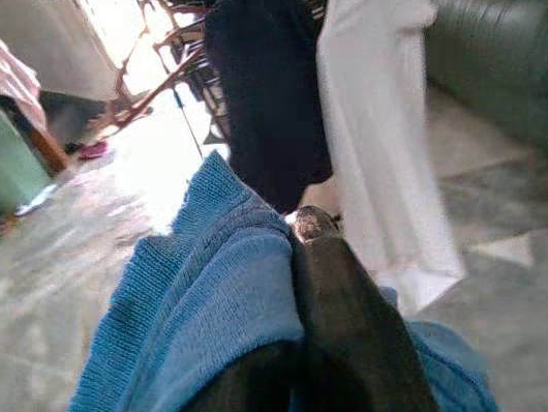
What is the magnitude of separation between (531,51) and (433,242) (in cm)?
52.4

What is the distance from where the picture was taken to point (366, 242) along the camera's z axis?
0.674 meters

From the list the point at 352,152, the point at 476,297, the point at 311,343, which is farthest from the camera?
the point at 476,297

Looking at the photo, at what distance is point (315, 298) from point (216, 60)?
1.841ft

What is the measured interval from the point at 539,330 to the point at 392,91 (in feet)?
1.916

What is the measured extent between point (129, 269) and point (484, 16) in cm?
122.3

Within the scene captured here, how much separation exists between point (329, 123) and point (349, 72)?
0.239ft

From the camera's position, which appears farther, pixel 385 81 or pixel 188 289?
pixel 385 81

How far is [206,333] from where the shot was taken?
63 mm

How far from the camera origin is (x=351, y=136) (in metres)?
0.600

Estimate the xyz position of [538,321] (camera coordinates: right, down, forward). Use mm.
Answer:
(532, 233, 844)

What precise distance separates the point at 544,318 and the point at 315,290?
0.971 m

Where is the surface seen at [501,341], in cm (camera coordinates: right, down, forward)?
(45.7, 27.1, 83.7)

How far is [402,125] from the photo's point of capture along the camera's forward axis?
0.646 metres

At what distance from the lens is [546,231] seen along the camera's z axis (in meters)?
0.988

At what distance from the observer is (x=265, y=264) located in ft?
0.245

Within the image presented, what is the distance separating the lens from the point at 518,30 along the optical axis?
0.956 m

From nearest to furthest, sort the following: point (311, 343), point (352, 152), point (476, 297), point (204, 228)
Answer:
point (311, 343) < point (204, 228) < point (352, 152) < point (476, 297)

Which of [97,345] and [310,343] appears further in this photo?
[97,345]

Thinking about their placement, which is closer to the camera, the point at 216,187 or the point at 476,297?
the point at 216,187

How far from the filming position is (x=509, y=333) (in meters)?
0.843

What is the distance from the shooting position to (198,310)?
0.226 feet

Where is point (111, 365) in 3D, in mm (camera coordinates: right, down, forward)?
(-31, 30, 77)
